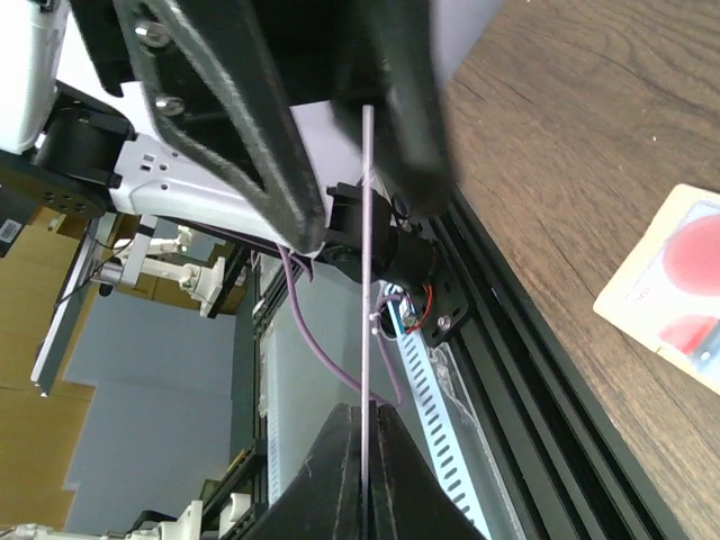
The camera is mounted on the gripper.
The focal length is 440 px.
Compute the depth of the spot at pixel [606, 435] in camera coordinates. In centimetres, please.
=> around 29.6 cm
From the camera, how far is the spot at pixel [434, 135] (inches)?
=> around 3.9 in
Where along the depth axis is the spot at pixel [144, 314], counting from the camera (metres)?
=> around 3.750 m
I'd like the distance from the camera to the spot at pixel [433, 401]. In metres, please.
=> around 0.446 m
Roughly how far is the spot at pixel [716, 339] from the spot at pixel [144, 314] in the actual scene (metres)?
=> around 4.063 m
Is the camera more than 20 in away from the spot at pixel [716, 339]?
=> no
